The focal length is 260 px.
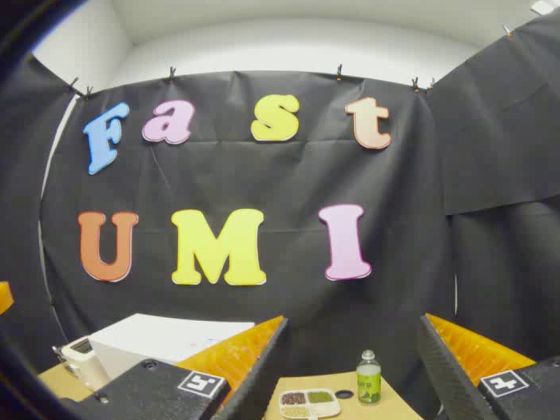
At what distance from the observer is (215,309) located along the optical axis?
0.88 meters

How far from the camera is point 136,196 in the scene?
948 mm

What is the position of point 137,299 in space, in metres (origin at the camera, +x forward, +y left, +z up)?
(0.862, 0.605, -0.386)

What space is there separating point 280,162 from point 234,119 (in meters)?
0.31

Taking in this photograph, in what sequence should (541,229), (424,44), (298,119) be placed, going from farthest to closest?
1. (424,44)
2. (298,119)
3. (541,229)

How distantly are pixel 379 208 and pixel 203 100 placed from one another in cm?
94.4

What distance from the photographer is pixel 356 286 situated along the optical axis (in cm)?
83.9

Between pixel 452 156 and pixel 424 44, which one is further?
pixel 424 44

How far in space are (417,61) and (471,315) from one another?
63.47 inches

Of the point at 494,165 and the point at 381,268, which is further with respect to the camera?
the point at 381,268

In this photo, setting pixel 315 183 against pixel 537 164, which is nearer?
pixel 537 164

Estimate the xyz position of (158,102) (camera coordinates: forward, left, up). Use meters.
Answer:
(1.012, 0.610, 0.560)

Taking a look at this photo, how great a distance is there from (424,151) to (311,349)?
3.267ft

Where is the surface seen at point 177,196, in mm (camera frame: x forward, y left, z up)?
(975, 418, 65)

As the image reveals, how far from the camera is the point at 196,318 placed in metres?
0.88

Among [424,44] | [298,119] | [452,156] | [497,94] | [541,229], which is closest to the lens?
[541,229]

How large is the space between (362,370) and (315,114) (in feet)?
3.48

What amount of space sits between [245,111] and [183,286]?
84.1 cm

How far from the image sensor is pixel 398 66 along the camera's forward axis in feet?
3.74

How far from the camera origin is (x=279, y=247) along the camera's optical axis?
0.91 metres

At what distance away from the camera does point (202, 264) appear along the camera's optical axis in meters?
0.92

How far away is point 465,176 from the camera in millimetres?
742

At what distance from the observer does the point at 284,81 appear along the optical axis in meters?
1.06
